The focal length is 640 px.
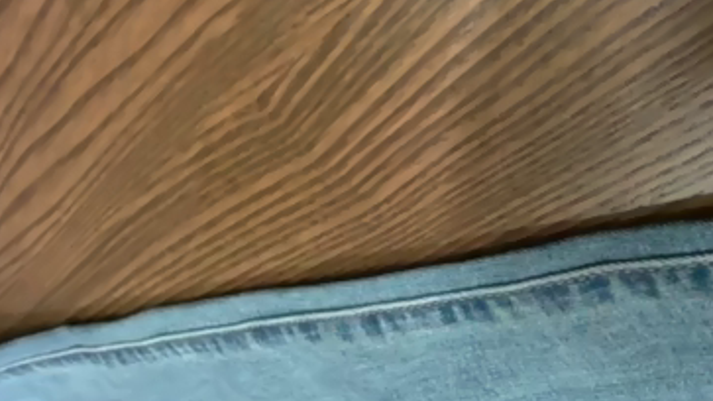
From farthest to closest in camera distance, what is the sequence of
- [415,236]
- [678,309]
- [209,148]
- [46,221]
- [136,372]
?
[136,372] > [46,221] > [209,148] > [415,236] > [678,309]

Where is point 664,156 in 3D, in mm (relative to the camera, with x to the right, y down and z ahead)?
(65, -9, 128)

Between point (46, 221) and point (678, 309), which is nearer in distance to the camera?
point (678, 309)

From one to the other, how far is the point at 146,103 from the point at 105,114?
0.067ft

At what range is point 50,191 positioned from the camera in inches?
9.94

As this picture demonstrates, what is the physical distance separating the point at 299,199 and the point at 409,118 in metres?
0.049

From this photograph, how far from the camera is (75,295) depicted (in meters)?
0.289

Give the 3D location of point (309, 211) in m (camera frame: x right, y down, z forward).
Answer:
(-0.013, 0.003, 0.190)

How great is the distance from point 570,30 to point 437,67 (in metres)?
0.032

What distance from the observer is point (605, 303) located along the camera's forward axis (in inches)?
6.11

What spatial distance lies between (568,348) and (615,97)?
0.076 meters

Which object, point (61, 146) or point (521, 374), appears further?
point (61, 146)

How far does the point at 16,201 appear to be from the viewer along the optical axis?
10.54 inches

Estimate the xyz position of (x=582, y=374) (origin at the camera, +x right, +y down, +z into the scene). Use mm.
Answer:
(64, 49, 172)

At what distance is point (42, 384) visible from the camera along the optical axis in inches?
14.22

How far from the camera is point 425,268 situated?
0.589ft

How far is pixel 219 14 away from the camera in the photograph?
16.7 centimetres

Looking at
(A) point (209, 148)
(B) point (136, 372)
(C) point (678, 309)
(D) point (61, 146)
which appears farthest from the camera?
(B) point (136, 372)

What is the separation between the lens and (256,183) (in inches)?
7.66

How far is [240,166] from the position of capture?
0.194 m

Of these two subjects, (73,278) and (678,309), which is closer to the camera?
(678,309)

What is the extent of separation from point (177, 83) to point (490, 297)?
106mm

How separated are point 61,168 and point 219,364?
9.4 cm
